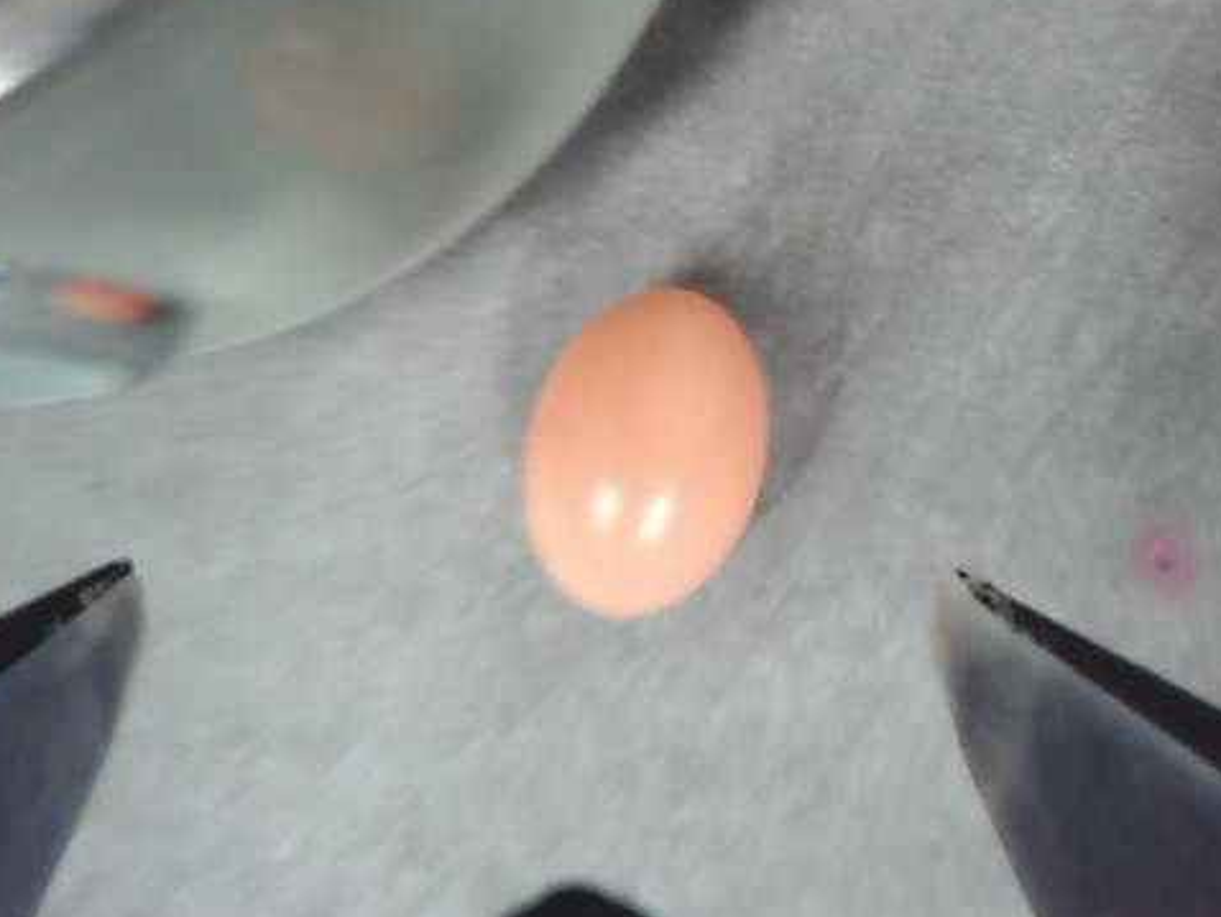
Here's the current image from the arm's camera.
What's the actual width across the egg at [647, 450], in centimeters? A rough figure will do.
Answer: ~4 centimeters.
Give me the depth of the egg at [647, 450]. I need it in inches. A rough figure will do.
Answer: ~8 inches.
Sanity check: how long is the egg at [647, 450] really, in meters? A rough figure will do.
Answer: ~0.06 meters.
